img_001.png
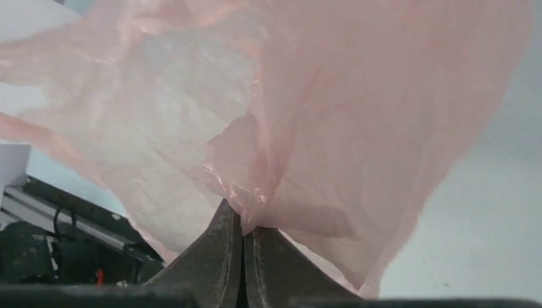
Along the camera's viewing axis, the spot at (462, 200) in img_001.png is 38 cm out.
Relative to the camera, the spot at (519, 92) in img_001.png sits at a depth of 36 cm.
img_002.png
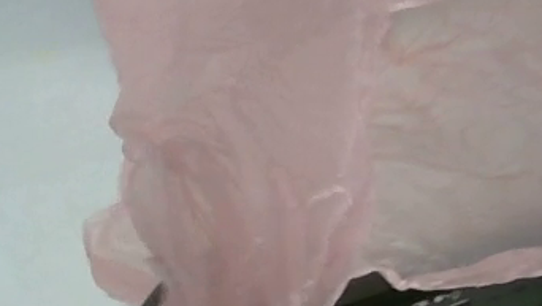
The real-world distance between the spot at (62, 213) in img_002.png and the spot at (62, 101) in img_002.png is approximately 6 cm.
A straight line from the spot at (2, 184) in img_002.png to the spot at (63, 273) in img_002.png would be 6 cm long.
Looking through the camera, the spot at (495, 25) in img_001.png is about 37 cm away.
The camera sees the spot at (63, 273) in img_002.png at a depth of 35 cm.
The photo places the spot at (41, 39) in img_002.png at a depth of 34 cm.
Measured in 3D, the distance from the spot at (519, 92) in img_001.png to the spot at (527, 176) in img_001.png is 7 cm.
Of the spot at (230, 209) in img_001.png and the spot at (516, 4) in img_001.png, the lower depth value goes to the spot at (230, 209) in img_001.png.
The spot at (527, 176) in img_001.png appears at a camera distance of 35 cm.
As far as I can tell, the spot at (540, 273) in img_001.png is 34 cm from the camera.
